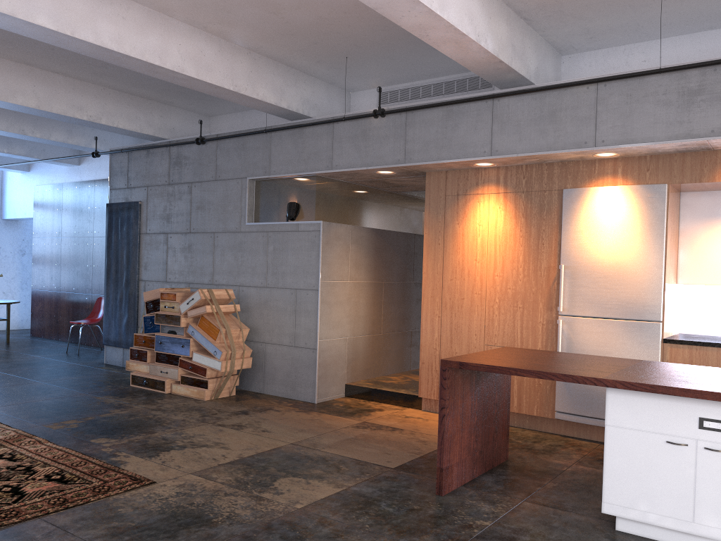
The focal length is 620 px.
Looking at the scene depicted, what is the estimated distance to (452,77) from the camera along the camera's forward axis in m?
7.51

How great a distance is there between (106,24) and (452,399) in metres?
4.42

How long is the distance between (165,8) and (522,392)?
5.10m

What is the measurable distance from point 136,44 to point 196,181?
2951 millimetres

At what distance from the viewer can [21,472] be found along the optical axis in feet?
14.9

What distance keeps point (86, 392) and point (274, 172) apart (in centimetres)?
350

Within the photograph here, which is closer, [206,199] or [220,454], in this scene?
[220,454]

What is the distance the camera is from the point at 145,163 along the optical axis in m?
9.23

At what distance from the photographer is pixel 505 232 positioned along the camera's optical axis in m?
6.51

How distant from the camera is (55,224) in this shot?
12.6 metres

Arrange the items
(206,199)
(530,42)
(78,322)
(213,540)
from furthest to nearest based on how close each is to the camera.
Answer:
1. (78,322)
2. (206,199)
3. (530,42)
4. (213,540)

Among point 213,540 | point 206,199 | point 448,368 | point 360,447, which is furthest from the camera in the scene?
point 206,199

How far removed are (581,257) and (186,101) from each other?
6.17 metres

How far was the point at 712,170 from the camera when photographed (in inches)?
214

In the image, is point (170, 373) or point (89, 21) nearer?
point (89, 21)

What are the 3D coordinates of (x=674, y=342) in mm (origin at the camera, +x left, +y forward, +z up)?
(-2574, 5589, -525)

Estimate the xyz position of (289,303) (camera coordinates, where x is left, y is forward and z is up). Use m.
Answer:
(1.18, 7.58, -0.23)

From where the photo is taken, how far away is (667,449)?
367 cm

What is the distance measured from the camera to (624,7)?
551 cm

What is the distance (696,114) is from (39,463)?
19.2ft

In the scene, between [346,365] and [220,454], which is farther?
[346,365]

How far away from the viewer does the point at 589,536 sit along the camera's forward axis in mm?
3779

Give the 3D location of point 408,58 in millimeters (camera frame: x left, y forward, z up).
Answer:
(-241, 6995, 2527)
